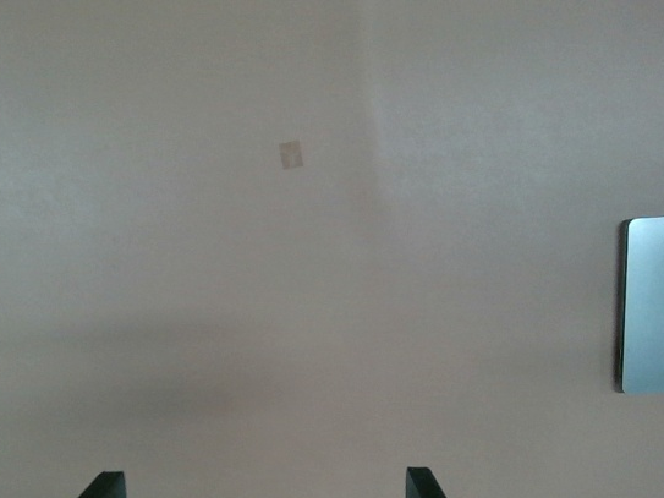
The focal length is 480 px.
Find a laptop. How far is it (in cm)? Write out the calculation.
Location: (652, 307)
Endpoints: (649, 218), (649, 393)
Span in the image = 393 − 218 = 175 px
Physical span ≈ 20.9 cm
Distance = focal length × physical span ÷ span in the image = 480 × 20.9 ÷ 175 = 57.3 cm
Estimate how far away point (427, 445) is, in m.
0.592
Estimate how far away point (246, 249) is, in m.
0.563
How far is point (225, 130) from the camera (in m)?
0.544
